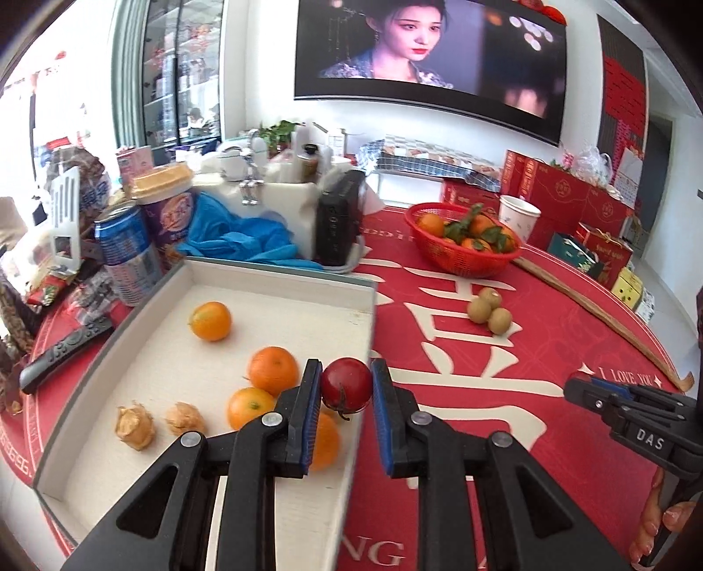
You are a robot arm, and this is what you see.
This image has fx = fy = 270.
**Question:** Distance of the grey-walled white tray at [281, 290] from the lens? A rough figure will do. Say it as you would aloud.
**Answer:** Twenty-six centimetres

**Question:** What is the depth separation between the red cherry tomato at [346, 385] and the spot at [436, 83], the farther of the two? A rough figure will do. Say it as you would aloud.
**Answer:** One hundred eight centimetres

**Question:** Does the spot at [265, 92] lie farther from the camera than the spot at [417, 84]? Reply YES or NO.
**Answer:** YES

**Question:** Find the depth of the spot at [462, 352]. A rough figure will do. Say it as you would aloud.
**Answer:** Twenty-two centimetres

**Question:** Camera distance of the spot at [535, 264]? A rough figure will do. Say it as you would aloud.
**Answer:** Thirty-seven centimetres

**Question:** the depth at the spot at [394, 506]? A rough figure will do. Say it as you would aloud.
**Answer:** Twelve centimetres

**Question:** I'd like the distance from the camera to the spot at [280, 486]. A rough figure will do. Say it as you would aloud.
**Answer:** Thirteen centimetres

